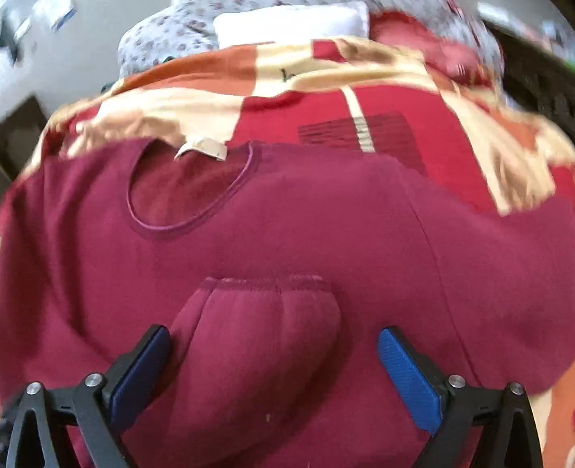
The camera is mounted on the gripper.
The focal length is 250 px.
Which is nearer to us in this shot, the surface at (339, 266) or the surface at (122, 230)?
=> The surface at (339, 266)
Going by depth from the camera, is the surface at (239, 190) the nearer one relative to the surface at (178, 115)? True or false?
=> True
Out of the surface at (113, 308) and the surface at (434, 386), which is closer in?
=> The surface at (434, 386)
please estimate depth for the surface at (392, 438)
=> 7.8 cm
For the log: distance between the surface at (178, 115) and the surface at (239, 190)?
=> 17.7 cm
